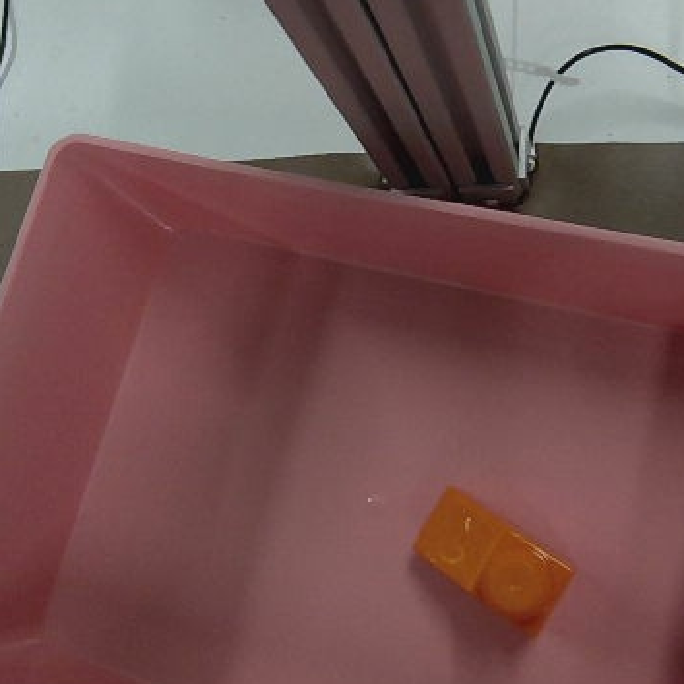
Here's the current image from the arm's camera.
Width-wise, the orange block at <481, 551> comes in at 31mm.
